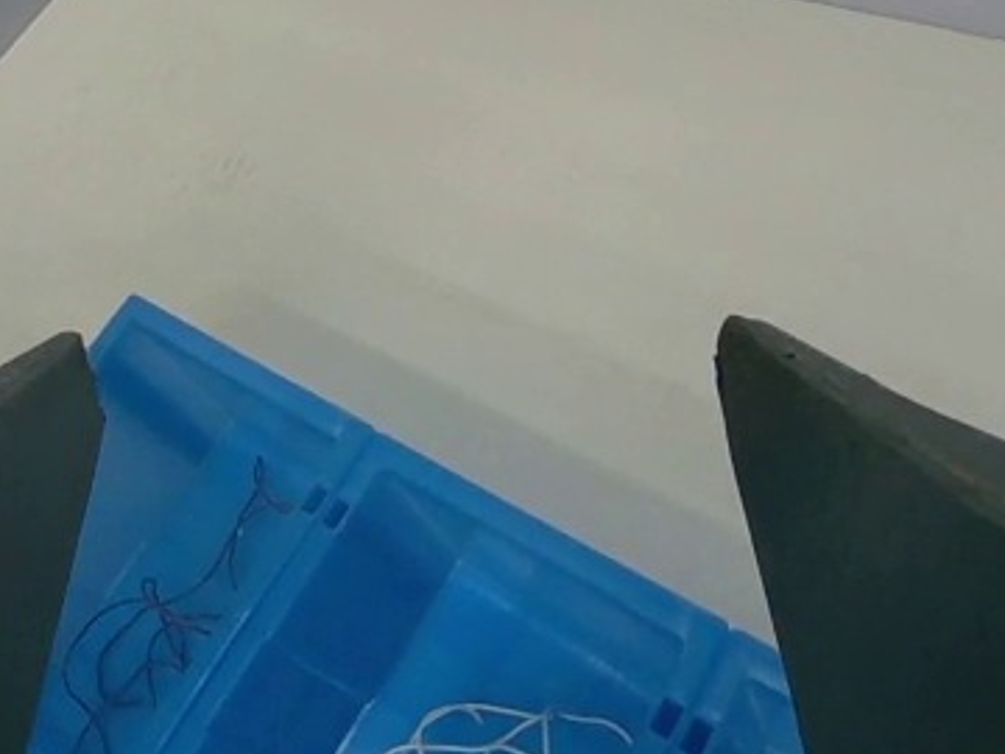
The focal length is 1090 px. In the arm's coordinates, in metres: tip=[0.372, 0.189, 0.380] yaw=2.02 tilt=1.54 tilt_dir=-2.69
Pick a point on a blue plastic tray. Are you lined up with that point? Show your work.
Blue plastic tray: pixel (381, 590)
Going straight down, the gripper lands at: (649, 744)
Error right in the image: about -0.110 m
Error up in the image: about 0.078 m
Image right, in the arm's axes = (cos(yaw), sin(yaw)) = (cos(2.02), sin(2.02)) = (-0.434, 0.901)
Image up, in the arm's axes = (-sin(yaw), cos(yaw)) = (-0.901, -0.434)
Move = error right * image right + error up * image up = -0.110 * (-0.434, 0.901) + 0.078 * (-0.901, -0.434) = (-0.023, -0.133) m
New position = tip + move = (0.372, 0.189) + (-0.023, -0.133) = (0.349, 0.056) m
Distance to move = sqrt((-0.023)^2 + (-0.133)^2) = 0.135 m
Lined up (within 0.02 m)? 0.135 >= 0.02, so no
